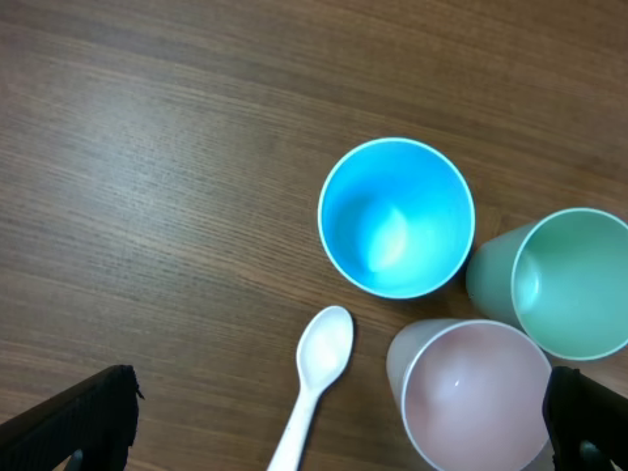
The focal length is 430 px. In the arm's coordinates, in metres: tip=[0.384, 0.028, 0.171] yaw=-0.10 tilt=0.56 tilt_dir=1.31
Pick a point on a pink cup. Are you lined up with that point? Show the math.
Pink cup: at (469, 368)
Spot straight below the gripper: (313, 316)
Gap right in the picture: about 0.093 m
Gap up in the picture: about -0.029 m
Picture right, in the arm's axes = (cos(yaw), sin(yaw)) = (cos(-0.10), sin(-0.10)) = (0.995, -0.100)
Picture up, in the arm's axes = (-sin(yaw), cos(yaw)) = (0.100, 0.995)
Move = gap right * picture right + gap up * picture up = 0.093 * (0.995, -0.100) + (-0.029) * (0.100, 0.995) = (0.090, -0.038) m
Goal = tip + move = (0.384, 0.028) + (0.090, -0.038) = (0.474, -0.010) m
Length of the move = sqrt(0.090^2 + (-0.038)^2) = 0.098 m
Lined up (within 0.02 m)? 0.098 >= 0.02, so no
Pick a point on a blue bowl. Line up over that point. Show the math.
Blue bowl: at (397, 203)
Spot straight below the gripper: (313, 316)
Gap right in the picture: about 0.054 m
Gap up in the picture: about 0.074 m
Picture right, in the arm's axes = (cos(yaw), sin(yaw)) = (cos(-0.10), sin(-0.10)) = (0.995, -0.100)
Picture up, in the arm's axes = (-sin(yaw), cos(yaw)) = (0.100, 0.995)
Move = gap right * picture right + gap up * picture up = 0.054 * (0.995, -0.100) + 0.074 * (0.100, 0.995) = (0.061, 0.068) m
Goal = tip + move = (0.384, 0.028) + (0.061, 0.068) = (0.445, 0.096) m
Length of the move = sqrt(0.061^2 + 0.068^2) = 0.091 m
Lined up already (within 0.02 m)? 0.091 >= 0.02, so no
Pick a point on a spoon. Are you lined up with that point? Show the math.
Spoon: at (323, 351)
Spot straight below the gripper: (313, 316)
Gap right in the picture: about 0.007 m
Gap up in the picture: about -0.021 m
Picture right, in the arm's axes = (cos(yaw), sin(yaw)) = (cos(-0.10), sin(-0.10)) = (0.995, -0.100)
Picture up, in the arm's axes = (-sin(yaw), cos(yaw)) = (0.100, 0.995)
Move = gap right * picture right + gap up * picture up = 0.007 * (0.995, -0.100) + (-0.021) * (0.100, 0.995) = (0.005, -0.022) m
Goal = tip + move = (0.384, 0.028) + (0.005, -0.022) = (0.389, 0.006) m
Length of the move = sqrt(0.005^2 + (-0.022)^2) = 0.023 m
Lined up (within 0.02 m)? 0.023 >= 0.02, so no
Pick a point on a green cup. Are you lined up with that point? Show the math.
Green cup: at (561, 274)
Spot straight below the gripper: (313, 316)
Gap right in the picture: about 0.160 m
Gap up in the picture: about 0.028 m
Picture right, in the arm's axes = (cos(yaw), sin(yaw)) = (cos(-0.10), sin(-0.10)) = (0.995, -0.100)
Picture up, in the arm's axes = (-sin(yaw), cos(yaw)) = (0.100, 0.995)
Move = gap right * picture right + gap up * picture up = 0.160 * (0.995, -0.100) + 0.028 * (0.100, 0.995) = (0.162, 0.012) m
Goal = tip + move = (0.384, 0.028) + (0.162, 0.012) = (0.546, 0.040) m
Length of the move = sqrt(0.162^2 + 0.012^2) = 0.162 m
Lined up (within 0.02 m)? 0.162 >= 0.02, so no
